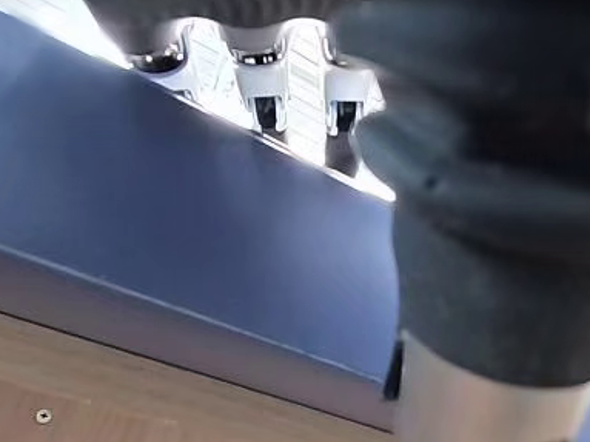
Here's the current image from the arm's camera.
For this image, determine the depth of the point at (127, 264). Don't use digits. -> Four inches.
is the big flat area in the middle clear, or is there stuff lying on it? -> It looks clear, with nothing lying on it.
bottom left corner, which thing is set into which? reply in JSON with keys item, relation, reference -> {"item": "screw", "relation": "in", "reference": "wood panel"}
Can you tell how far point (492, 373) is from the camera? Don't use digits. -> Two inches.
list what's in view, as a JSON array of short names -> ["dark blue flat panel", "wood panel", "screw", "dark grey and black gripper part", "shiny white and silver parts"]
